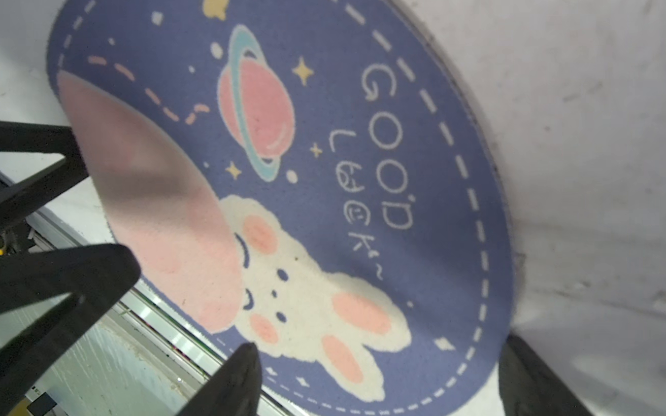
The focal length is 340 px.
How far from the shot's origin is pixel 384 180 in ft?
0.29

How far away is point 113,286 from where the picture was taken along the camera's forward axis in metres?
0.13

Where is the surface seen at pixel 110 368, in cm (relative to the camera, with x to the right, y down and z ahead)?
(-19.1, 12.8, 34.6)

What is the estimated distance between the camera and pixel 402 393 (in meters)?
0.13

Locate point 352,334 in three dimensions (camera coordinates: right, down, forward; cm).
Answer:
(0.8, 4.1, 12.8)

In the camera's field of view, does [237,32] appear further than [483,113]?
Yes

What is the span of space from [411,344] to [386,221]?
0.04 metres

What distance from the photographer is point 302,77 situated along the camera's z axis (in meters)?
0.09

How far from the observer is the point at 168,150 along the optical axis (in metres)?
0.14

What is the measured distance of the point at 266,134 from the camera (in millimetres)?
103

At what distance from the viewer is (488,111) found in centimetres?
6.9

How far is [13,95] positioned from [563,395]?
0.26 metres

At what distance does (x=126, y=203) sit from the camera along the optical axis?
6.78 inches

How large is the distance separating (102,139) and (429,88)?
0.468ft

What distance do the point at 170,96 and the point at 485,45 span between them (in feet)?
0.33

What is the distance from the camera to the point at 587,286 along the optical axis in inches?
2.95

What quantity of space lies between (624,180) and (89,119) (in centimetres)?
18.3

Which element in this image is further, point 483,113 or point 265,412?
point 265,412

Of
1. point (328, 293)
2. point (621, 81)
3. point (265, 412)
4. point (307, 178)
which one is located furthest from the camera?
point (265, 412)

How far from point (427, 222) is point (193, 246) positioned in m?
0.11

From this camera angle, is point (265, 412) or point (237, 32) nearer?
point (237, 32)

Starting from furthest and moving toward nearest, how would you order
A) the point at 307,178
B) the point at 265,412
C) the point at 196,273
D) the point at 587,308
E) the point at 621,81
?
1. the point at 265,412
2. the point at 196,273
3. the point at 307,178
4. the point at 587,308
5. the point at 621,81

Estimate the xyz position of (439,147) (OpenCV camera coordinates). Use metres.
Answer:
(0.025, -0.013, 0.077)
